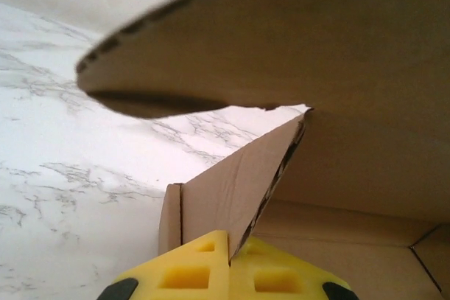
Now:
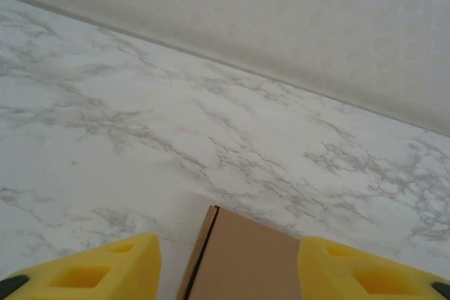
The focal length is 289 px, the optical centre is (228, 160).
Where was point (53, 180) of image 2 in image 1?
out of view
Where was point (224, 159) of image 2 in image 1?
[198, 127]
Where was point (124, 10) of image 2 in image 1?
[71, 3]
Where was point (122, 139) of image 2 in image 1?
[77, 103]
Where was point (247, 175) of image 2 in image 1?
[226, 140]
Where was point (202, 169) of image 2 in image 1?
[176, 133]
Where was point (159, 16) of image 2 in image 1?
[110, 10]
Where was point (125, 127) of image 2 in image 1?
[80, 93]
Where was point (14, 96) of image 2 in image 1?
out of view
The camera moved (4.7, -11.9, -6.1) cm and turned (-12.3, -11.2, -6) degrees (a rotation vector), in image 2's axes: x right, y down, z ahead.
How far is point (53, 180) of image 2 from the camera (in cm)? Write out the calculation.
Same point in image 1: out of view, so can't triangulate
Depth: about 32.3 cm
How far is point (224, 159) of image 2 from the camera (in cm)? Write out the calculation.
Same point in image 1: (198, 127)
Lens distortion: small
With the camera's turn undone = (198, 127) rotated by (12.3, 11.2, 6) degrees = (262, 61)
Parallax in y = 61 - 159 = -98 px
Pixels from centre = 61 - 160 = -99 px
Depth = (focal length * move down - pixels from centre * move ahead) / parallax = (289 * (-11.9) - (-99) * (-6.1)) / (-98) = (-3439.1 - 603.9) / (-98) = -4043 / (-98) = 41.3 cm
